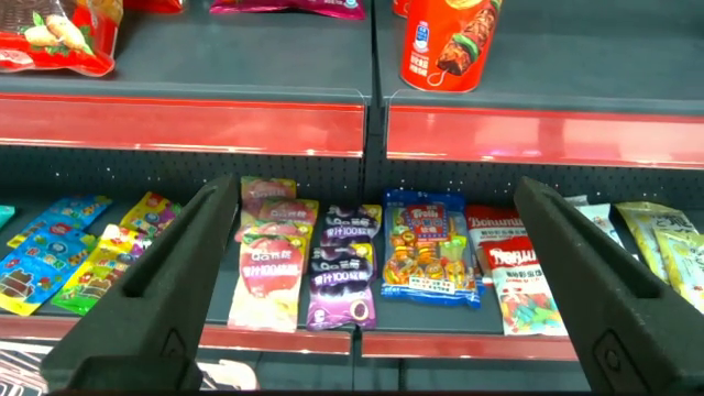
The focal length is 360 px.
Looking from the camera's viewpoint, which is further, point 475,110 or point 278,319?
point 278,319

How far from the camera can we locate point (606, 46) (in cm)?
33.2

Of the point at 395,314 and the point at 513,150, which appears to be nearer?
the point at 513,150

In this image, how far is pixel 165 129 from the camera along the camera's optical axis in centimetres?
27.4

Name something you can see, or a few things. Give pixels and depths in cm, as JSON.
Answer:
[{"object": "snack packets", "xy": [329, 274], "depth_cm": 61.8}]

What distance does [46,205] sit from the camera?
2.381ft

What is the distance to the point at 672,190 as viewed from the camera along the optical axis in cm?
74.7

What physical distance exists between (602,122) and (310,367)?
2.808ft

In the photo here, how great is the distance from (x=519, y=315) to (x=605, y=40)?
0.414 m

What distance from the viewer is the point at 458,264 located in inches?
24.37

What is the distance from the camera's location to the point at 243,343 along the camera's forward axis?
22.50 inches

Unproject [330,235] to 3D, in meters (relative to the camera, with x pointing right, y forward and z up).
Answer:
(-0.041, 0.676, -0.057)

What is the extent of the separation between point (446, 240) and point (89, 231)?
0.693 meters

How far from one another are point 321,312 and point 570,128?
442 millimetres

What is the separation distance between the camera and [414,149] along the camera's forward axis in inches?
10.60

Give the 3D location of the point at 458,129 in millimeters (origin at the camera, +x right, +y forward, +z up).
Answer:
(78, 261, 57)

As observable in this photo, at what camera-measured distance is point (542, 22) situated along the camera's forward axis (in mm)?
377

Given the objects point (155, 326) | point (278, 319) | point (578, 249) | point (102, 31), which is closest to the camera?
point (155, 326)
